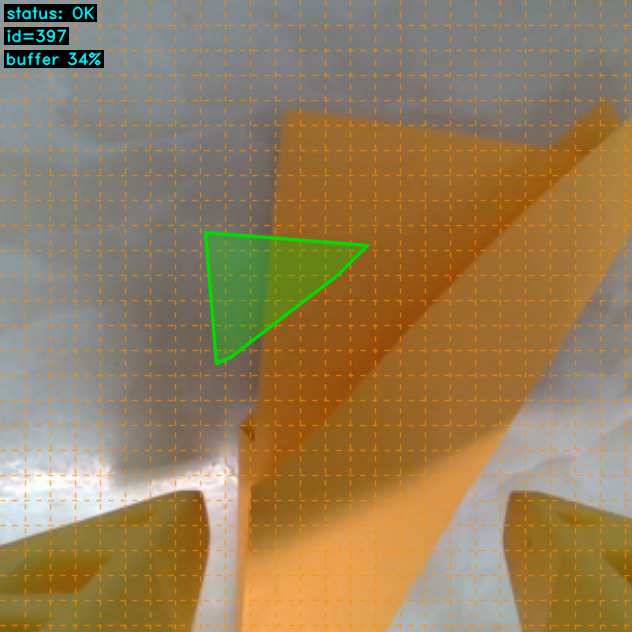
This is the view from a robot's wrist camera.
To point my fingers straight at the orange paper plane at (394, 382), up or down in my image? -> Up.
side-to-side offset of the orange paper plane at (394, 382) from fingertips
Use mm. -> Right 6 mm.
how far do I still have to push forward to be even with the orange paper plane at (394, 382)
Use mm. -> About 7 mm.
